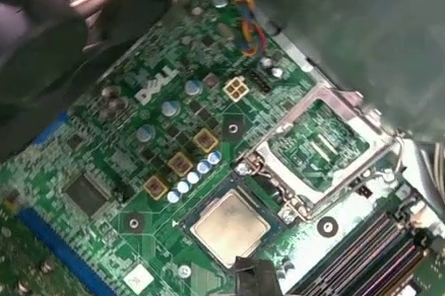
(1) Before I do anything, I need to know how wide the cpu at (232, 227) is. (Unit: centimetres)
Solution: About 3.6 cm.
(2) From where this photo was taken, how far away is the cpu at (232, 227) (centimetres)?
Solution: The cpu at (232, 227) sits about 21.5 cm away.
